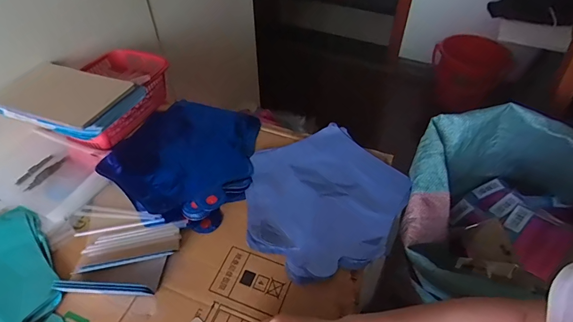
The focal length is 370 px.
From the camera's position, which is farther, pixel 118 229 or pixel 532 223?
pixel 532 223

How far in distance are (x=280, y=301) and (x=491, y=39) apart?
8.580ft

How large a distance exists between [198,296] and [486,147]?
0.556m

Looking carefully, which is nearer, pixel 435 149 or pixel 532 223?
pixel 435 149

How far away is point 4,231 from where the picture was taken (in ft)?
1.646

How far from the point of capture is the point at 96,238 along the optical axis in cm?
49.5

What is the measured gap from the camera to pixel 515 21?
204.6 cm

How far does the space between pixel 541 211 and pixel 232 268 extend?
0.548 meters

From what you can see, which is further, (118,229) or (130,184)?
(130,184)

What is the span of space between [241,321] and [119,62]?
0.557 meters

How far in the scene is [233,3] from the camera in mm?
1318

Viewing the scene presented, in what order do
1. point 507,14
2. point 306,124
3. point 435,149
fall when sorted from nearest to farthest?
point 435,149
point 306,124
point 507,14

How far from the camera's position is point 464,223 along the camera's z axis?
0.700 m

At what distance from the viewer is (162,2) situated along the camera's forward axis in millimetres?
1376

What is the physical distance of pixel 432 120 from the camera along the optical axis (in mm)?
575

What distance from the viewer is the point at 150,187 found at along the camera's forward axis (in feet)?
1.818

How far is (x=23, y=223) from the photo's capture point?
51.1cm

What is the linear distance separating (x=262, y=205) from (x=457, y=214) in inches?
16.20

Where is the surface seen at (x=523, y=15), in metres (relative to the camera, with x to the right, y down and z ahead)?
(1.386, -0.851, 2.149)

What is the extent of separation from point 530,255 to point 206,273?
0.514 metres

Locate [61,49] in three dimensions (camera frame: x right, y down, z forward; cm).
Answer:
(-42.1, -20.9, 68.5)

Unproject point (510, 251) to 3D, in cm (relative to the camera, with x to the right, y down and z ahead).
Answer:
(36.8, 14.9, 60.3)

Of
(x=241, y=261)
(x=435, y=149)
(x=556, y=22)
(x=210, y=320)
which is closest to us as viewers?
(x=210, y=320)
